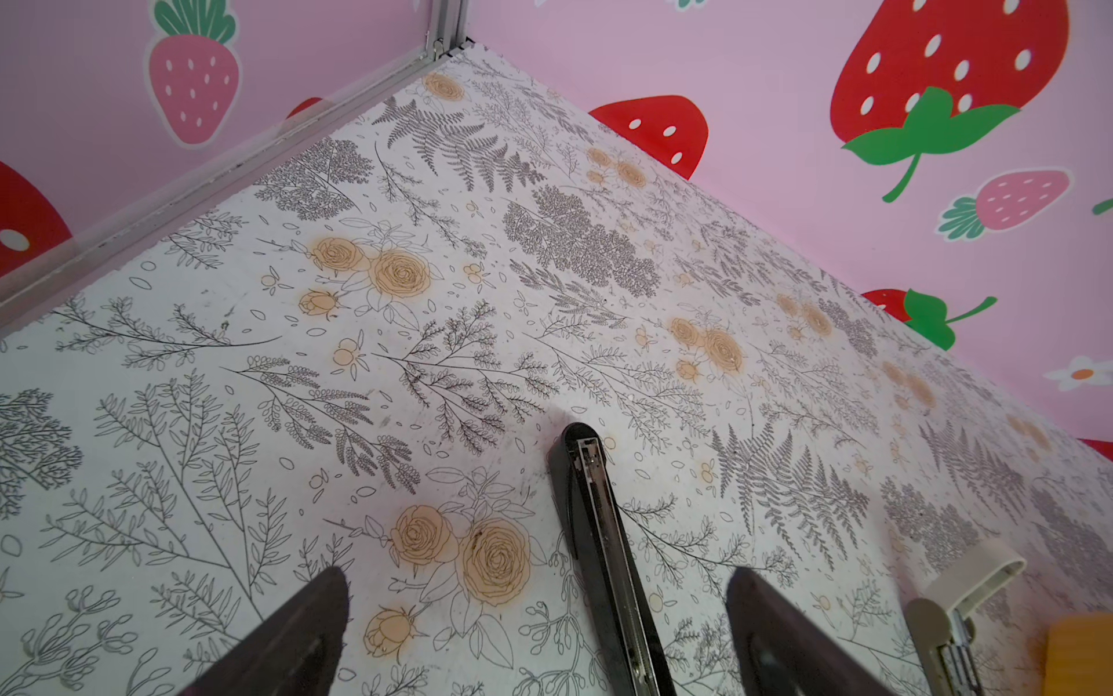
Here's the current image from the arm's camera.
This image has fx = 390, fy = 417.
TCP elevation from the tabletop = 5 inches
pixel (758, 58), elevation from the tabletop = 5 inches
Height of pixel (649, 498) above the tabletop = 0 inches
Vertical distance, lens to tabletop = 9 inches
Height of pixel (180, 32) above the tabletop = 2 inches
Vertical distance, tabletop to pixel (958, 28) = 8 inches
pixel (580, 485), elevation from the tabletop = 1 inch
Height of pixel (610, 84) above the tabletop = 1 inch
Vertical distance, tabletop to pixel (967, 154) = 6 inches
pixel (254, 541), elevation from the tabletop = 0 inches
